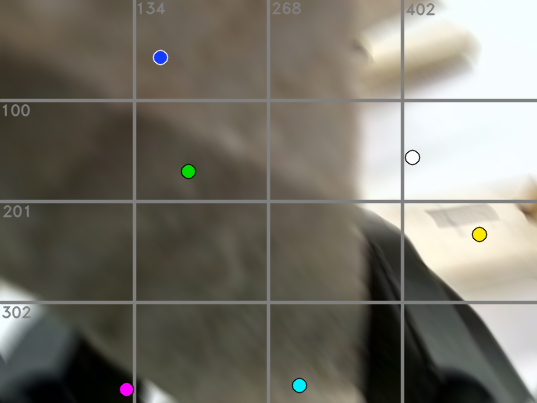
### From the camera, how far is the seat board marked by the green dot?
0.046 m.

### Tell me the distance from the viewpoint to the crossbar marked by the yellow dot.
0.145 m.

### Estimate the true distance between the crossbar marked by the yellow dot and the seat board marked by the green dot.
0.139 m.

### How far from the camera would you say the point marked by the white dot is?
0.211 m.

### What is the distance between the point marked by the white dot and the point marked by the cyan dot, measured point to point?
0.176 m.

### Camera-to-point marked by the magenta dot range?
0.062 m.

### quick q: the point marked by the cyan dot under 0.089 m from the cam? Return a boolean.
True

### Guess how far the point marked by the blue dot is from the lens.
0.038 m.

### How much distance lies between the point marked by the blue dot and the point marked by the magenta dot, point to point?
0.059 m.

